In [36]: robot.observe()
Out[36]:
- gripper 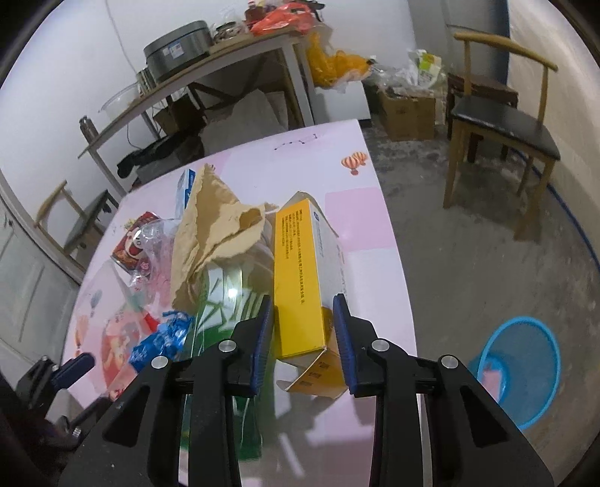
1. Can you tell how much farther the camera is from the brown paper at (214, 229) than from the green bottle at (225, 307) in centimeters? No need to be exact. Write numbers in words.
Four centimetres
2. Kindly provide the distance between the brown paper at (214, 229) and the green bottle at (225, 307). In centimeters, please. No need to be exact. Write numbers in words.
Seven centimetres
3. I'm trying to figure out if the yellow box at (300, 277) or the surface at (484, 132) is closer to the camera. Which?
The yellow box at (300, 277)
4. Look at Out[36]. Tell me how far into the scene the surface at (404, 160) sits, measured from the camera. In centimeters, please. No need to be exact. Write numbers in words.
One hundred six centimetres
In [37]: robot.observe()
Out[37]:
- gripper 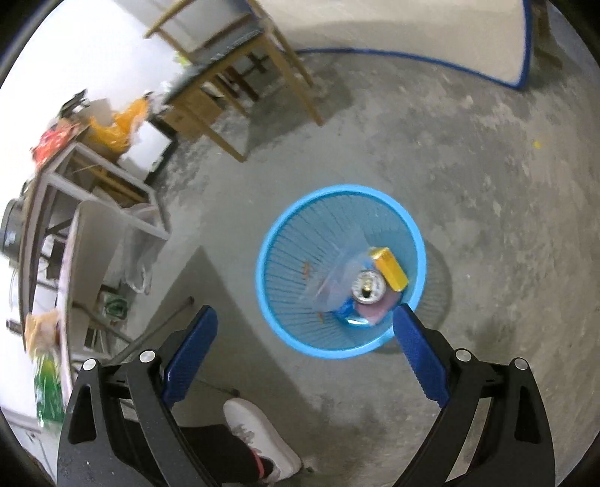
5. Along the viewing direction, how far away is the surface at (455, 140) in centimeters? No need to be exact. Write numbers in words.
Forty-nine centimetres
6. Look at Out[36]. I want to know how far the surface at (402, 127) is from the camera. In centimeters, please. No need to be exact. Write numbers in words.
One hundred thirteen centimetres
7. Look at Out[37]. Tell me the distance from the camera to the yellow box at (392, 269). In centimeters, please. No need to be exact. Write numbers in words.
Thirty-five centimetres
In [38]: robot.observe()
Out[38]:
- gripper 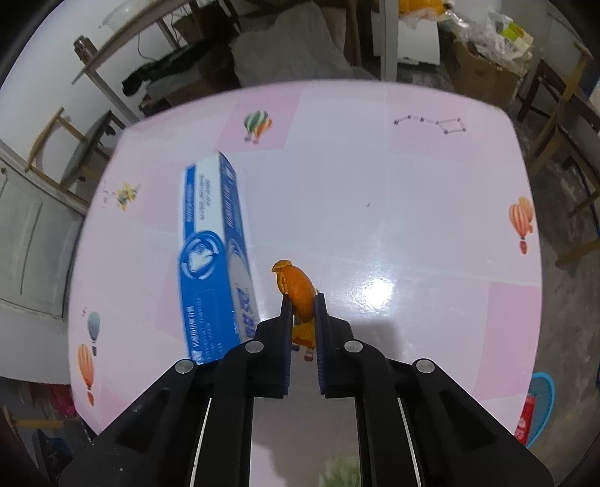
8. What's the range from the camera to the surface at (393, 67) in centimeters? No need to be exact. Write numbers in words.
Forty-three centimetres
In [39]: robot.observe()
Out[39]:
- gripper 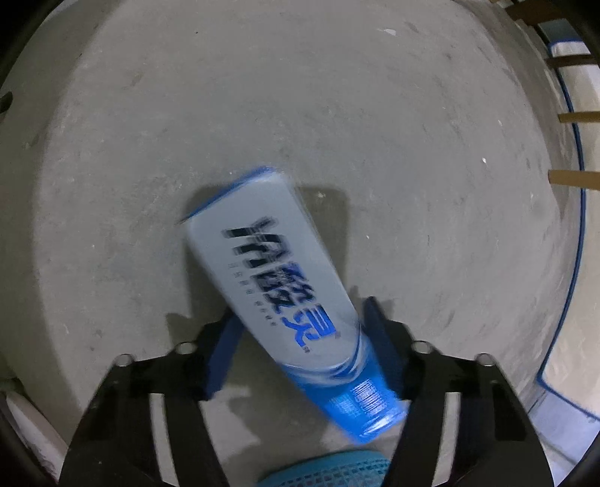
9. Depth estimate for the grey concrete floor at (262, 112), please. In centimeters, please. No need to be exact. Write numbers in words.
Ten centimetres
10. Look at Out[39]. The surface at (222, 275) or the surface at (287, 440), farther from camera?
The surface at (287, 440)
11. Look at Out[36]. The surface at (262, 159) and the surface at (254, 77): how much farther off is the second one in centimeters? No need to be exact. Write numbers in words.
Ninety centimetres
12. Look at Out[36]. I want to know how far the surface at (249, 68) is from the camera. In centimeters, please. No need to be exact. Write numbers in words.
One hundred twenty-four centimetres
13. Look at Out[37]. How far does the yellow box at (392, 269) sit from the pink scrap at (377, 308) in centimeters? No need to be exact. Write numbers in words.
Nine centimetres
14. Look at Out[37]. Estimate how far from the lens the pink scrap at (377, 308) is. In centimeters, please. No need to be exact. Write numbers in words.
Thirty-nine centimetres
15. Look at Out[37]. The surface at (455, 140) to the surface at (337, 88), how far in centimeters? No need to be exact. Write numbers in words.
Fifty-three centimetres
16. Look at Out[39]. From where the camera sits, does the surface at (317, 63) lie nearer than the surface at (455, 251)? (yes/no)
Yes
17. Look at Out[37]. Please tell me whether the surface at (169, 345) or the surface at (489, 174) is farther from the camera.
The surface at (489, 174)
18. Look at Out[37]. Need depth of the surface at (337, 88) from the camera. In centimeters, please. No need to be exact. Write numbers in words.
Seventy-seven centimetres
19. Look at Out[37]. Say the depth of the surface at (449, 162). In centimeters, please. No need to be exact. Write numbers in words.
Forty-nine centimetres
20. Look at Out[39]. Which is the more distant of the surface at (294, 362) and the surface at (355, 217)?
The surface at (355, 217)
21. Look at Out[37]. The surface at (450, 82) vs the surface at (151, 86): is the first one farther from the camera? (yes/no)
No
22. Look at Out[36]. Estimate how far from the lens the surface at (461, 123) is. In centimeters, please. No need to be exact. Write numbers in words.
Fifty-two centimetres
